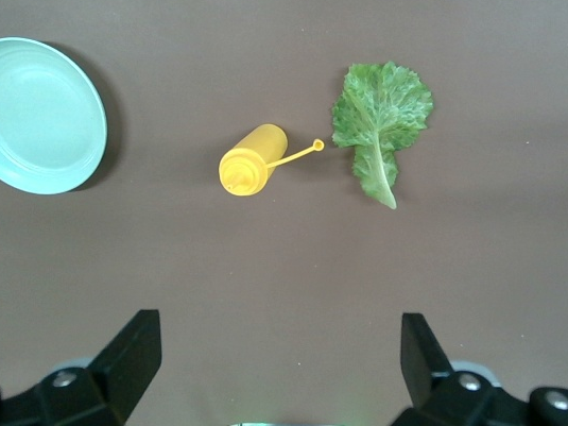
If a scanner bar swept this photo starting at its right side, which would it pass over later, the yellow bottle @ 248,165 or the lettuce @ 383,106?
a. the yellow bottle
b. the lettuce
a

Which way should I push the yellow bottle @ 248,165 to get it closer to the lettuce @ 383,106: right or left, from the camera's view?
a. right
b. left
a

